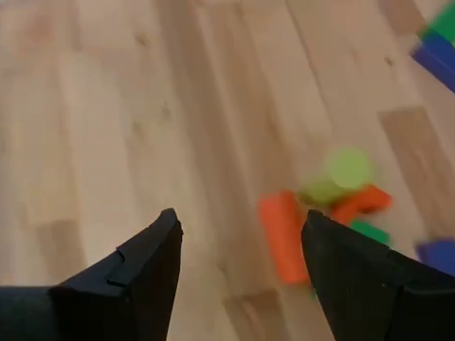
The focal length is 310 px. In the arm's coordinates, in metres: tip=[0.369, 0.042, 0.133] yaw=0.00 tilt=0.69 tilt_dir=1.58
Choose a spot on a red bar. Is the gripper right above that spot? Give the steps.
Red bar: at (283, 239)
Where the gripper would land: (228, 256)
Gap right in the picture ≈ 0.037 m
Gap up in the picture ≈ 0.009 m
Picture right, in the arm's axes = (cos(yaw), sin(yaw)) = (cos(0.00), sin(0.00)) = (1.000, 0.000)
Picture up, in the arm's axes = (-sin(yaw), cos(yaw)) = (0.000, 1.000)
Move = gap right * picture right + gap up * picture up = 0.037 * (1.000, 0.000) + 0.009 * (0.000, 1.000) = (0.037, 0.009) m
New position = tip + move = (0.369, 0.042) + (0.037, 0.009) = (0.406, 0.051) m
Distance to move = sqrt(0.037^2 + 0.009^2) = 0.038 m
Lined up (within 0.02 m)? 0.038 >= 0.02, so no
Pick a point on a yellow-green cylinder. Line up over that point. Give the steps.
Yellow-green cylinder: at (347, 169)
Where the gripper would land: (228, 256)
Gap right in the picture ≈ 0.074 m
Gap up in the picture ≈ 0.048 m
Picture right, in the arm's axes = (cos(yaw), sin(yaw)) = (cos(0.00), sin(0.00)) = (1.000, 0.000)
Picture up, in the arm's axes = (-sin(yaw), cos(yaw)) = (0.000, 1.000)
Move = gap right * picture right + gap up * picture up = 0.074 * (1.000, 0.000) + 0.048 * (0.000, 1.000) = (0.074, 0.048) m
New position = tip + move = (0.369, 0.042) + (0.074, 0.048) = (0.443, 0.090) m
Distance to move = sqrt(0.074^2 + 0.048^2) = 0.088 m
Lined up to begin with (within 0.02 m)? 0.088 >= 0.02, so no
